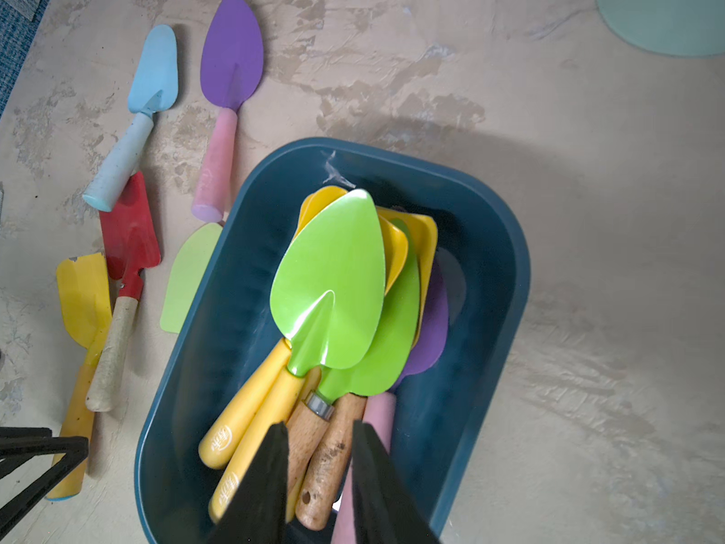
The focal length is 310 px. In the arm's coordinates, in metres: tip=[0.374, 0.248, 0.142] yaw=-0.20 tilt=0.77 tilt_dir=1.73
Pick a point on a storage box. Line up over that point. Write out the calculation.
Storage box: pixel (519, 263)
Where the gripper would land: (372, 399)
Offset right in the image ≈ 0.075 m
Offset up in the image ≈ 0.063 m
Image right, in the arm's axes = (cos(yaw), sin(yaw)) = (cos(-0.20), sin(-0.20)) = (0.980, -0.199)
Image up, in the arm's axes = (-sin(yaw), cos(yaw)) = (0.199, 0.980)
Move = offset right × image right + offset up × image up = 0.075 × (0.980, -0.199) + 0.063 × (0.199, 0.980) = (0.086, 0.047) m
Target = tip + move = (0.374, 0.248) + (0.086, 0.047) = (0.460, 0.295) m
Length of the move = √(0.086² + 0.047²) = 0.098 m
Lined up to begin with (within 0.02 m)? 0.098 ≥ 0.02, so no
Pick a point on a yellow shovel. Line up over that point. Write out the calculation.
Yellow shovel: pixel (83, 293)
Where the gripper would land: (372, 399)
Offset right in the image ≈ -0.284 m
Offset up in the image ≈ 0.075 m
Image right, in the arm's axes = (cos(yaw), sin(yaw)) = (cos(-0.20), sin(-0.20)) = (0.980, -0.199)
Image up, in the arm's axes = (-sin(yaw), cos(yaw)) = (0.199, 0.980)
Move = offset right × image right + offset up × image up = -0.284 × (0.980, -0.199) + 0.075 × (0.199, 0.980) = (-0.263, 0.130) m
Target = tip + move = (0.374, 0.248) + (-0.263, 0.130) = (0.111, 0.378) m
Length of the move = √((-0.263)² + 0.130²) = 0.293 m
Lined up to begin with (within 0.02 m)? 0.293 ≥ 0.02, so no
